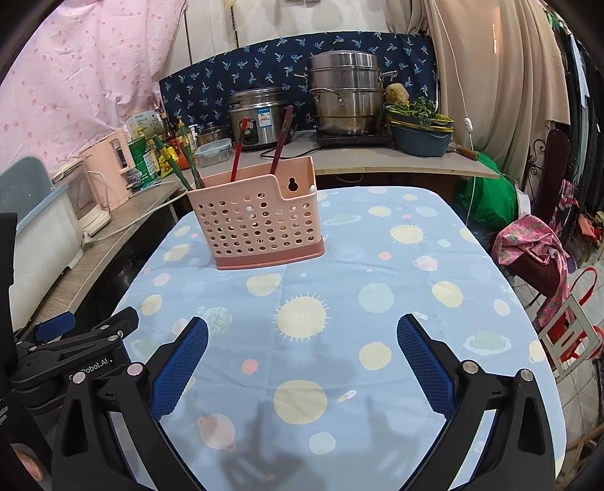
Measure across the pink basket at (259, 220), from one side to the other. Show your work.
Physical size ~ 16.0 cm
Opposite edges: (248, 166), (264, 266)
Size in the image = sqrt((264 - 248)**2 + (266 - 166)**2) = 101 px
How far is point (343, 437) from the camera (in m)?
0.165
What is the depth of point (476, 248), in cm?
33.2
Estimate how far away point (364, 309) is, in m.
0.279
